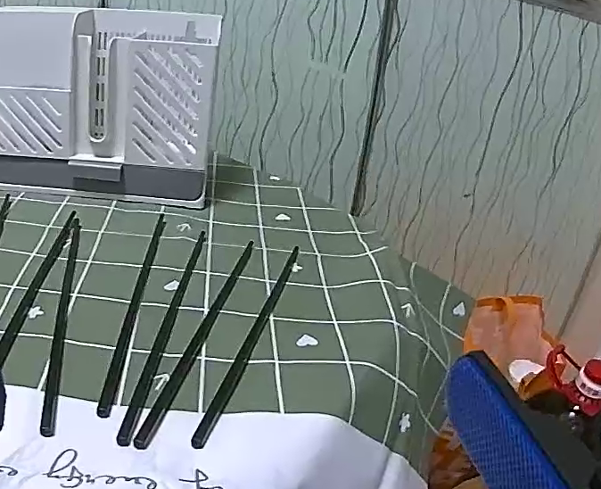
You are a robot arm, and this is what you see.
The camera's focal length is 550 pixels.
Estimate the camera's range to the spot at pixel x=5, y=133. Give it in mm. Roughly 473 millimeters.
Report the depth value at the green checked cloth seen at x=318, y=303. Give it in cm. I'd estimate 43.2 centimeters.
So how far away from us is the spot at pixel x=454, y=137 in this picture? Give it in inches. Close to 31.7 inches.
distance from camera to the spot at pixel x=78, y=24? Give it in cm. It's about 44.7 centimeters away.
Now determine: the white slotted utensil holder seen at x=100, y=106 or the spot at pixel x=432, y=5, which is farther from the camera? That's the spot at pixel x=432, y=5.
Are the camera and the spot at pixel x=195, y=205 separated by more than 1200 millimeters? no
